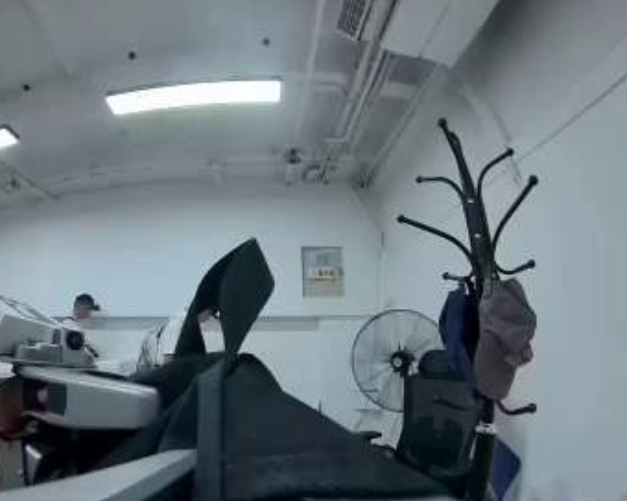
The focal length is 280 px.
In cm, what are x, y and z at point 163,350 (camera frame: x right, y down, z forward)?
(-100.2, 66.5, 160.5)

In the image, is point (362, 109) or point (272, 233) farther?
point (272, 233)

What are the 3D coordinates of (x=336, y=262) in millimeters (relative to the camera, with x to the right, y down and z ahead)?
(249, 125, 3094)

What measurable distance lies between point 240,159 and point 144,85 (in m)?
1.343

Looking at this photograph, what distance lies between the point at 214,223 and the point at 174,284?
782 mm

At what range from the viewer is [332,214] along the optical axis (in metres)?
3.237

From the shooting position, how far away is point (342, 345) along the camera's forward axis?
112.87 inches

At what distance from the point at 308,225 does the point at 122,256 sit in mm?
2055

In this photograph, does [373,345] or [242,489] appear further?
[373,345]

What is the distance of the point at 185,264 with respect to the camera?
2.666 m

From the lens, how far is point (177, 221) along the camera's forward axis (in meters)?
2.769

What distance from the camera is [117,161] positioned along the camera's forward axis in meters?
2.522

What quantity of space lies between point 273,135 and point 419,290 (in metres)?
1.954

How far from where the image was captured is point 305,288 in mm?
2930

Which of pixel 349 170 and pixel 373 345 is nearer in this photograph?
pixel 373 345

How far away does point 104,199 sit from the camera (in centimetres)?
263.7

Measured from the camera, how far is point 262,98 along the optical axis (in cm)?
187.6

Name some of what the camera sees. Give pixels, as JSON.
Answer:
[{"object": "coat rack", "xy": [476, 312]}]
